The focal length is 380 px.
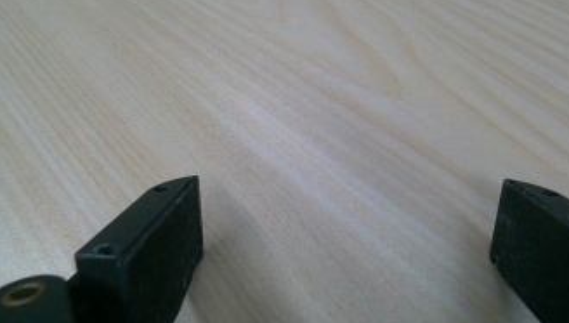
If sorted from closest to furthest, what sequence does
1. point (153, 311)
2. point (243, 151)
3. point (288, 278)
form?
point (153, 311) → point (288, 278) → point (243, 151)

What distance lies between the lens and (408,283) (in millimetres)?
96

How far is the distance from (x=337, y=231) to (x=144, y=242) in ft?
0.185

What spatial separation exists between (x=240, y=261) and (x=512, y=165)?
8.7 centimetres

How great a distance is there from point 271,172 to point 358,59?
0.181ft

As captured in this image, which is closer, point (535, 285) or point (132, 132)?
point (535, 285)

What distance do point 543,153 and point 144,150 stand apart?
126mm

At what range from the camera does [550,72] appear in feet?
0.424

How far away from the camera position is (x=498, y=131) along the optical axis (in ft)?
0.387

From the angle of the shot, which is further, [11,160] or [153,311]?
[11,160]

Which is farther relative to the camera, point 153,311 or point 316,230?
point 316,230

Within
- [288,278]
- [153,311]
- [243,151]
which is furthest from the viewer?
[243,151]

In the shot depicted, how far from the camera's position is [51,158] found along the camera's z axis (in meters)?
0.123

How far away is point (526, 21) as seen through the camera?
0.143 meters

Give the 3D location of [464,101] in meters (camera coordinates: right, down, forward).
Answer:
(0.061, -0.020, 0.125)

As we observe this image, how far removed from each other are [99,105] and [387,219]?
0.103 meters

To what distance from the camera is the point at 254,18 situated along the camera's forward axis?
15.1 cm

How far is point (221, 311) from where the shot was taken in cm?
9.6

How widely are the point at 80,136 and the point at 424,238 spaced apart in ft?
0.366

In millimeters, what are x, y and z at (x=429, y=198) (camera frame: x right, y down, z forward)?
(43, 11, 108)

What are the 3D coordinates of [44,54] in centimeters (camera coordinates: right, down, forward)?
(-8.9, -4.0, 14.7)

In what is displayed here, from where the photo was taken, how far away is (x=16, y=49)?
0.149 m

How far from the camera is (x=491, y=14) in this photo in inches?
5.73
